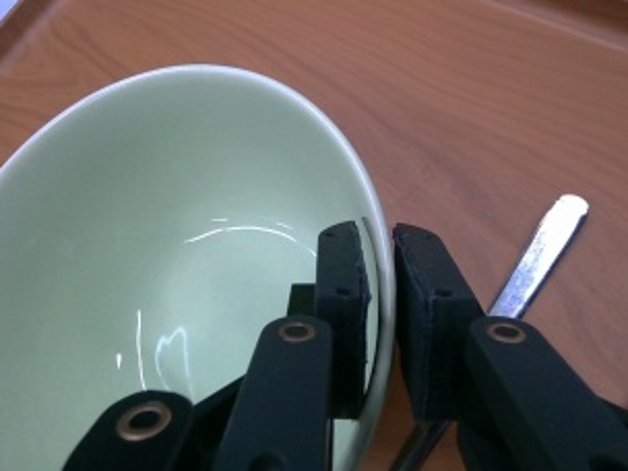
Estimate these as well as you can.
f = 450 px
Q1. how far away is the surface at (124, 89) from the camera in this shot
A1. It's about 10.0cm away.

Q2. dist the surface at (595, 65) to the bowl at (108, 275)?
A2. Approximately 16.8cm.

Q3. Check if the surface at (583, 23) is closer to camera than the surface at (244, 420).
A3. nope

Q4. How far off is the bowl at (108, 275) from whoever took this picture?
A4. That's 13.7cm.

